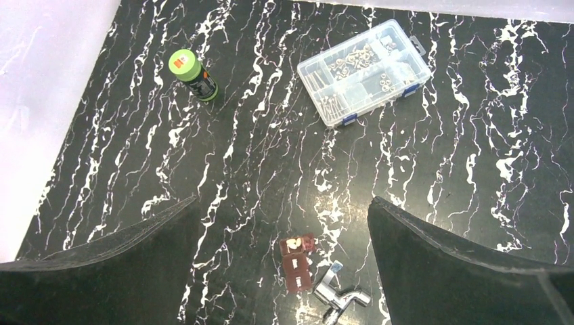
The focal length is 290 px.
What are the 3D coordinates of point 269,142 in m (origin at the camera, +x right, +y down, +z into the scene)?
(-0.035, -0.044, 0.562)

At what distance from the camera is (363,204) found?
19.97 inches

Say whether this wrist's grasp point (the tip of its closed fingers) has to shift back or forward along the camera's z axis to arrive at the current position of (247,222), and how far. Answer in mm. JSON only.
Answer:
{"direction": "forward", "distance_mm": 383}

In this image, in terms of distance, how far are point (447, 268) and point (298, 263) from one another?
42.7 cm

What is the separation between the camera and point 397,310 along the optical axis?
0.357 ft

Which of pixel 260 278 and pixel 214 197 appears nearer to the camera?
pixel 260 278

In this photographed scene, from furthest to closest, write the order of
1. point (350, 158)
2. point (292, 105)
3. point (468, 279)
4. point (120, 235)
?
1. point (292, 105)
2. point (350, 158)
3. point (120, 235)
4. point (468, 279)

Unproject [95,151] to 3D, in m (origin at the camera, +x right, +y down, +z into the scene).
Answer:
(-0.408, -0.030, 0.619)

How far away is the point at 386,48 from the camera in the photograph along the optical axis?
527 mm

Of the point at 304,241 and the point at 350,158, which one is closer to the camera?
the point at 304,241

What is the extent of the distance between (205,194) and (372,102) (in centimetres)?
34.8

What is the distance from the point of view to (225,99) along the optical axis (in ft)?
1.964

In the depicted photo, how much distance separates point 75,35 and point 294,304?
2.402 ft

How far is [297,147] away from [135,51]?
0.447m

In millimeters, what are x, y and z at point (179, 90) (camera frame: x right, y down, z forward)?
(-229, -159, 621)

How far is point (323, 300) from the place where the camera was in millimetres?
468

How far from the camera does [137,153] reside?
0.601 meters

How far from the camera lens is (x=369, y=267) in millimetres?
482

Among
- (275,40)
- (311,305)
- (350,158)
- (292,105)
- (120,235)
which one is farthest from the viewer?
(275,40)

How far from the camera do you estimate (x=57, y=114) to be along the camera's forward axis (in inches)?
25.09

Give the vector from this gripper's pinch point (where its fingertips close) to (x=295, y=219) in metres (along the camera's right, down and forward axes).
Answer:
(0.016, 0.076, 0.370)

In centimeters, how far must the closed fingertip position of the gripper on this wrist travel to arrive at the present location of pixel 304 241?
36.4

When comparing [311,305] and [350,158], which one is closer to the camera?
[311,305]

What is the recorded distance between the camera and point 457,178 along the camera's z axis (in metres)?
0.493

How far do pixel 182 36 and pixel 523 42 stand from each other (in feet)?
2.234

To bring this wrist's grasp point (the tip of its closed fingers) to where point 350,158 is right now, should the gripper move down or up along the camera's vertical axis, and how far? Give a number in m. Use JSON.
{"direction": "up", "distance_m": 0.032}

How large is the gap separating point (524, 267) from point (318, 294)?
44.4 centimetres
